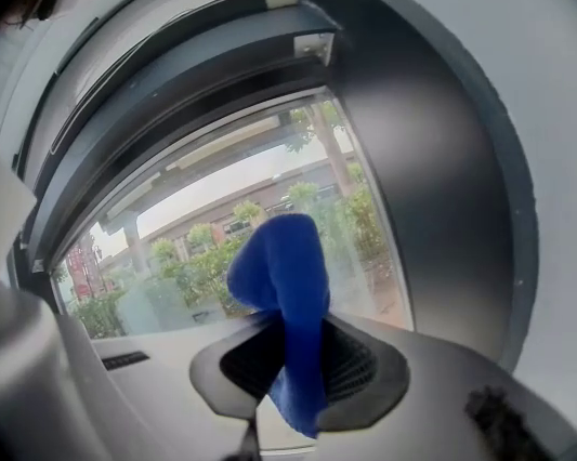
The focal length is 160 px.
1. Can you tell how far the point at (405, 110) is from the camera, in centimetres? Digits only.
8.4
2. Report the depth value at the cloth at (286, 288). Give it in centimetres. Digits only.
8.9
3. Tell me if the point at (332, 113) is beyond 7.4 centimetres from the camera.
yes
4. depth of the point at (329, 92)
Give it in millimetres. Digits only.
156
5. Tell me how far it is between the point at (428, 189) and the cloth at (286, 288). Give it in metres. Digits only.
0.121
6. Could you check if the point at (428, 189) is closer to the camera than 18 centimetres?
yes
